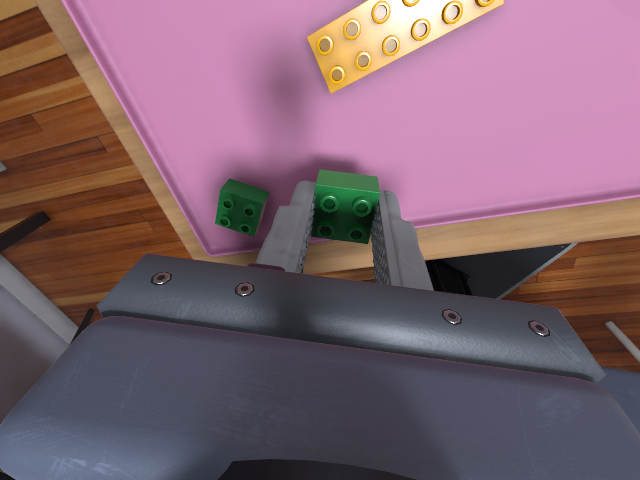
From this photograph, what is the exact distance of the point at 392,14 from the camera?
155 millimetres

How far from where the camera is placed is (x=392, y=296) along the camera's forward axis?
7.5 centimetres

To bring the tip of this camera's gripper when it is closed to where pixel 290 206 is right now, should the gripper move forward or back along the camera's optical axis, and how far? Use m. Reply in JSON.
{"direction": "back", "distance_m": 0.030}

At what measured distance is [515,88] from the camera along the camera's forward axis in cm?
17.4

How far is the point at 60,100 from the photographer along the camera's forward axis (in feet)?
3.144

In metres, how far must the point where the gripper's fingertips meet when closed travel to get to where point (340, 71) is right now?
0.077

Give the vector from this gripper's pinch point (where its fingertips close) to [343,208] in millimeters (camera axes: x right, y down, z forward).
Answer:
(-1, 5, -11)

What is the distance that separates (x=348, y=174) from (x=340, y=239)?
0.035 meters

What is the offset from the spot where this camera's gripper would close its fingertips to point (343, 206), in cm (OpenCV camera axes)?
(-0.2, 0.4, -1.2)

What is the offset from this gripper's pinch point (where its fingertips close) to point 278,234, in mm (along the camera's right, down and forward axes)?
(-29, 19, -48)

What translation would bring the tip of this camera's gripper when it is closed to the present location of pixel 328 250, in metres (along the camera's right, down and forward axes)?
(-0.006, 0.030, 0.100)

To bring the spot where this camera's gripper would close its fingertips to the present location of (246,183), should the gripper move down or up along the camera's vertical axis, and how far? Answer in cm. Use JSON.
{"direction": "up", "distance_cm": 2.2}

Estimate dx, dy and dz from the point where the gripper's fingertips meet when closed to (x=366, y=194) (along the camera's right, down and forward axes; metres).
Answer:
(0.009, -0.002, -0.017)

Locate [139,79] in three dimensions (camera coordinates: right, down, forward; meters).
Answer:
(-0.116, -0.103, 0.191)

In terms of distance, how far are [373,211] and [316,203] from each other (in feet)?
0.095

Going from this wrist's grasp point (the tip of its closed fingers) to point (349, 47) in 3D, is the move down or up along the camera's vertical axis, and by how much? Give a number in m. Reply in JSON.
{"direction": "up", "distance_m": 0.086}

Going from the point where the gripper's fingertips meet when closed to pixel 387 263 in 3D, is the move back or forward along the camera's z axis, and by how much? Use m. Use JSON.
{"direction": "back", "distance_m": 0.055}

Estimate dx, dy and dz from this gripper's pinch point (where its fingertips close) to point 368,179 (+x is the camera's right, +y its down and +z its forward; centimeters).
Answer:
(1.2, -1.1, -0.7)

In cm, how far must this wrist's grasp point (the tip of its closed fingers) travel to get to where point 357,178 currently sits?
1.5

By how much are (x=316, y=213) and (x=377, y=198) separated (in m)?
0.032
